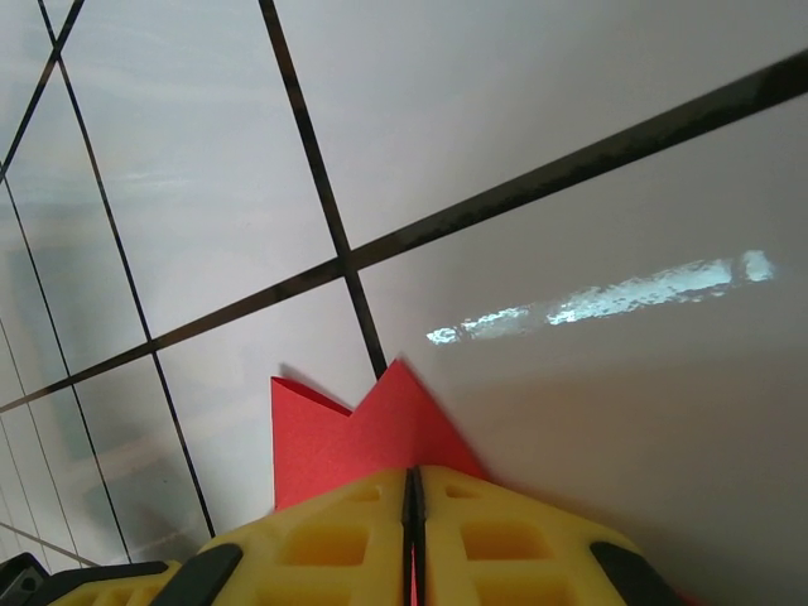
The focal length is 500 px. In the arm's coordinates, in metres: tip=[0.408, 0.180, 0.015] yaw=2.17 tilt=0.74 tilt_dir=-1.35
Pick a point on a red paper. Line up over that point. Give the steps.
Red paper: pixel (326, 448)
Going straight down, the gripper lands at: (423, 486)
Offset right in the image ≈ -0.025 m
Offset up in the image ≈ 0.000 m
Image right, in the arm's axes = (cos(yaw), sin(yaw)) = (cos(2.17), sin(2.17)) = (-0.564, 0.826)
Image up, in the arm's axes = (-sin(yaw), cos(yaw)) = (-0.826, -0.564)
Move = offset right · image right + offset up · image up = -0.025 · (-0.564, 0.826) + 0.000 · (-0.826, -0.564) = (0.014, -0.021) m
New position = tip + move = (0.408, 0.180) + (0.014, -0.021) = (0.422, 0.159) m
Length of the move = √(0.014² + (-0.021)²) = 0.025 m
Already lined up (within 0.02 m)? 0.025 ≥ 0.02, so no
